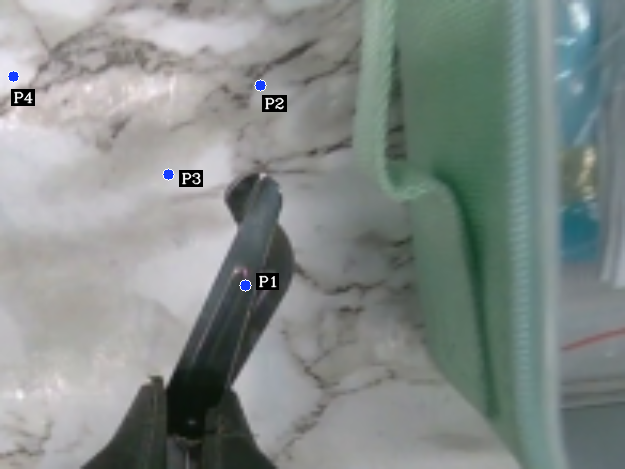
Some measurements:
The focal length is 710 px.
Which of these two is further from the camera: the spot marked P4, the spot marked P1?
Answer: The spot marked P4.
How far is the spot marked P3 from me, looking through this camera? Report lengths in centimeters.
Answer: Approximately 20.1 centimetres.
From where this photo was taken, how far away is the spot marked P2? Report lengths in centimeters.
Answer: Approximately 20.0 centimetres.
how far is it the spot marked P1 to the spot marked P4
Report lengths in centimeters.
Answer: Approximately 10.3 centimetres.
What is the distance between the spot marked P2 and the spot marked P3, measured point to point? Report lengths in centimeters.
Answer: Approximately 3.5 centimetres.
